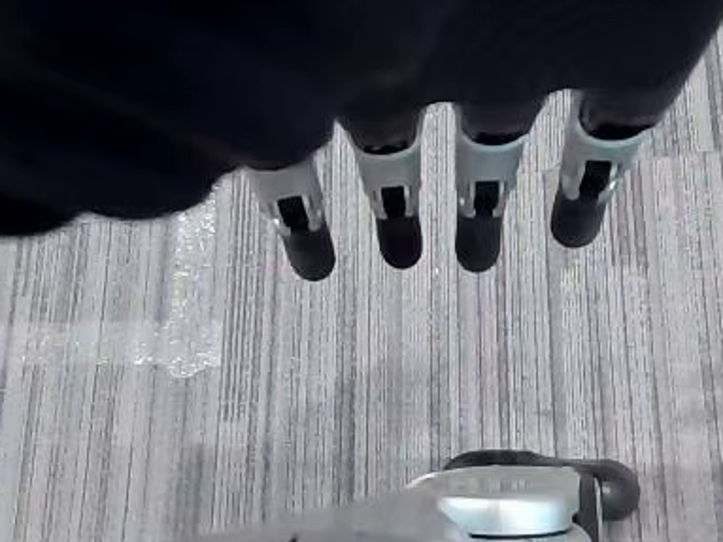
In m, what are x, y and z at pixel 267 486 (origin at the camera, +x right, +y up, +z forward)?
(-0.099, -0.226, 0.616)

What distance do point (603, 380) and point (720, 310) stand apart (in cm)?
12.8

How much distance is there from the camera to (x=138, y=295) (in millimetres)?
722

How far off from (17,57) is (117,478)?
0.679 metres

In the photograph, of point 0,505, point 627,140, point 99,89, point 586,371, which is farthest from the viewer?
point 0,505

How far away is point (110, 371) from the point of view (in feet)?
2.298

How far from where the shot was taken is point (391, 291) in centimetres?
63.9

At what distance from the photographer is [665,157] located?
1.996 feet

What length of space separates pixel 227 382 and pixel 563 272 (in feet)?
1.246

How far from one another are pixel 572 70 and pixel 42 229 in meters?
0.093

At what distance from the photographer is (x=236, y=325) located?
0.674 metres

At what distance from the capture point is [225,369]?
663mm

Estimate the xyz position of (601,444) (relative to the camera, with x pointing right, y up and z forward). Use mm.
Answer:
(230, -167, 554)

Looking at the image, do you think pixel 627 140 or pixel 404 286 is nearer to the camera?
pixel 627 140

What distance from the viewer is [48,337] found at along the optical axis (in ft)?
2.426

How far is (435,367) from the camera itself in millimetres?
607

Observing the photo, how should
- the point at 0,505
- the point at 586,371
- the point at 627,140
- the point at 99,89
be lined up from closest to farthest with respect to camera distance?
the point at 99,89 < the point at 627,140 < the point at 586,371 < the point at 0,505

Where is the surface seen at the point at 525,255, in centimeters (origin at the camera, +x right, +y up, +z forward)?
(17.1, 1.5, 61.6)

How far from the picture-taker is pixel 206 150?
80 millimetres

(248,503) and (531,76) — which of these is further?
(248,503)

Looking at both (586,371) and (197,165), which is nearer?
(197,165)

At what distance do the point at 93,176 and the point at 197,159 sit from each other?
0.047ft

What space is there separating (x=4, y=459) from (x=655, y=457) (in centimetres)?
71.6
